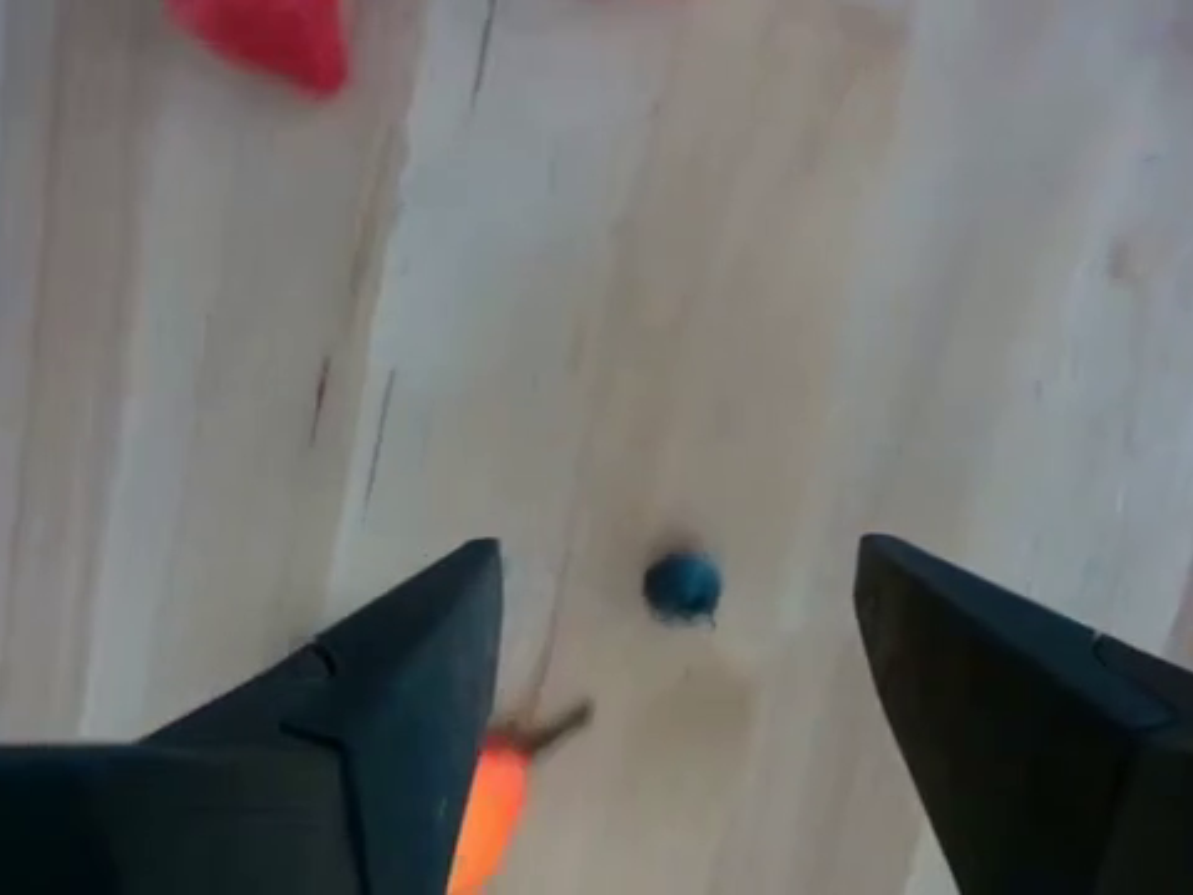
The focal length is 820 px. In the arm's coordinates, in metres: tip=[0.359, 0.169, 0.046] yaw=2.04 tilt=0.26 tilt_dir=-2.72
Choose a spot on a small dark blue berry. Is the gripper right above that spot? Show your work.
Small dark blue berry: at (684, 575)
Where the gripper would land: (668, 512)
Offset right in the picture ≈ 0.003 m
Offset up in the picture ≈ -0.013 m
Picture right, in the arm's axes = (cos(yaw), sin(yaw)) = (cos(2.04), sin(2.04)) = (-0.452, 0.892)
Picture up, in the arm's axes = (-sin(yaw), cos(yaw)) = (-0.892, -0.452)
Move = offset right · picture right + offset up · picture up = 0.003 · (-0.452, 0.892) + (-0.013) · (-0.892, -0.452) = (0.010, 0.009) m
Target = tip + move = (0.359, 0.169) + (0.010, 0.009) = (0.369, 0.178) m
Length of the move = √(0.010² + 0.009²) = 0.013 m
Lined up (within 0.02 m)? 0.013 < 0.02, so yes
